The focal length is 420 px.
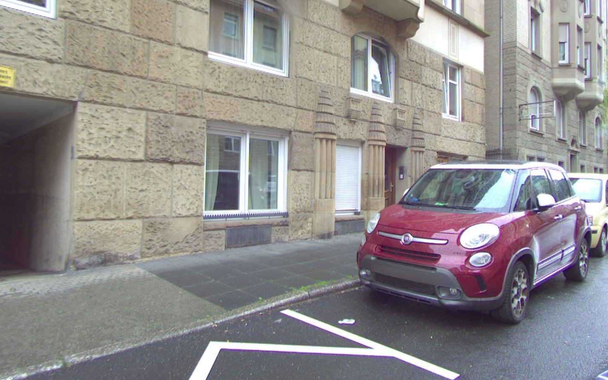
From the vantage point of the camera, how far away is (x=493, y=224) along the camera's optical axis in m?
4.45

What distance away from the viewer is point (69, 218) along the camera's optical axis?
582 centimetres

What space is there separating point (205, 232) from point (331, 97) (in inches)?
163

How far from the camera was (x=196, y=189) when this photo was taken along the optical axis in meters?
6.97

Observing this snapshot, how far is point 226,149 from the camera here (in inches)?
462

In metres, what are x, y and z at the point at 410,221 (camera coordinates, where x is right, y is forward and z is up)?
(1.15, 4.66, -0.33)

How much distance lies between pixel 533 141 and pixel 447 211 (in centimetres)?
1560

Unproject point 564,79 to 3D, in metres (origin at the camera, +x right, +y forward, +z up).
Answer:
(11.94, 20.04, 4.93)

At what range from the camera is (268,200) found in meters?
8.95

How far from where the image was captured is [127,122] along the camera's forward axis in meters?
6.10

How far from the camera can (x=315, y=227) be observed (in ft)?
29.3

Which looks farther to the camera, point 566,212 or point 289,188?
point 289,188

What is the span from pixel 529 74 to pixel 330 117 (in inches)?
499

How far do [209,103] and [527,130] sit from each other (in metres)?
14.9

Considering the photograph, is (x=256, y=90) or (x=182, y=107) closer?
(x=182, y=107)

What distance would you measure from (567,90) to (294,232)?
707 inches

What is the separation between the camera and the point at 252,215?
7879 millimetres

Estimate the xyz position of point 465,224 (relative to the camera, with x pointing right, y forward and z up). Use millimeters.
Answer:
(1613, 4378, -323)

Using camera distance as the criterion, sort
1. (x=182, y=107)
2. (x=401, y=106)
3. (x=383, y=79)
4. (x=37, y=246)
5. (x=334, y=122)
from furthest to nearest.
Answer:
(x=383, y=79)
(x=401, y=106)
(x=334, y=122)
(x=37, y=246)
(x=182, y=107)

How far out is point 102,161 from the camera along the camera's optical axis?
5857 millimetres

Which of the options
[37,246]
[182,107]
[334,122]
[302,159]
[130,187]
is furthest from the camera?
[334,122]

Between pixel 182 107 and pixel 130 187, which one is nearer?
pixel 130 187

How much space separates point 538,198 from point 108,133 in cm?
565
